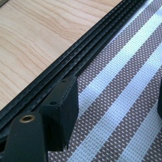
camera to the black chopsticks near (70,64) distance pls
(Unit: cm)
12.8 cm

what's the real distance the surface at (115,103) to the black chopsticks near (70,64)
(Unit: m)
0.045 m

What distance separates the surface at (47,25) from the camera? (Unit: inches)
6.3 in

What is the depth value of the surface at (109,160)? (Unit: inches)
3.6 in

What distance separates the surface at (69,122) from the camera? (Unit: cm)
7.6 cm

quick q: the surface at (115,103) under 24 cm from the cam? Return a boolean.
True

